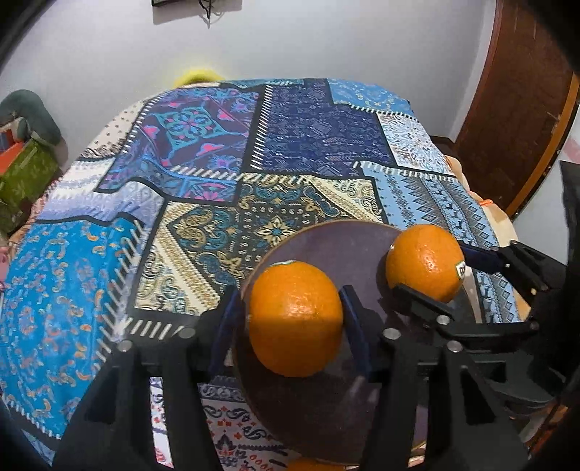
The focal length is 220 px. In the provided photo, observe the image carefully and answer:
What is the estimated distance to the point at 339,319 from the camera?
9.9 cm

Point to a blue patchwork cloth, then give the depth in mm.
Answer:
[217, 163], 254 mm

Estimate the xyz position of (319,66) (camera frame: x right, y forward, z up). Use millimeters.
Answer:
(153, 945, 897)

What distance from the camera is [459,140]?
4.870ft

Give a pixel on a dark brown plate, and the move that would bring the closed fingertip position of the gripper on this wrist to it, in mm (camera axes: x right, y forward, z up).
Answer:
[326,246], offset (28, 44, 24)

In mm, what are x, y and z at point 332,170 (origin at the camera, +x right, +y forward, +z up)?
(53, 273, 80)

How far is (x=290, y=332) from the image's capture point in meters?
0.09

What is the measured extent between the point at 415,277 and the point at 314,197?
0.14m

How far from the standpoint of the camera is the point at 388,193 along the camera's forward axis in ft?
0.84

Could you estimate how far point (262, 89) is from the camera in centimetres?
37.0

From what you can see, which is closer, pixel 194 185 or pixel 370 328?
pixel 370 328

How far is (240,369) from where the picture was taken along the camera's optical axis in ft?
0.36

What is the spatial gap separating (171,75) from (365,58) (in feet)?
3.43

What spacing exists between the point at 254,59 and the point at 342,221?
108.9 centimetres

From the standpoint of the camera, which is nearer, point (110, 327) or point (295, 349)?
point (295, 349)

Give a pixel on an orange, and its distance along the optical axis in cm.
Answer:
[295, 319], 9.2 cm

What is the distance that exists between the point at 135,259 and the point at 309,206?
0.582 ft

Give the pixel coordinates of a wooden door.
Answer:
(514,108)

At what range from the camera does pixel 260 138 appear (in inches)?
11.62

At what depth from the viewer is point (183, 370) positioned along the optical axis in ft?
0.18

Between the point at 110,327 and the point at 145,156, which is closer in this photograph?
the point at 110,327
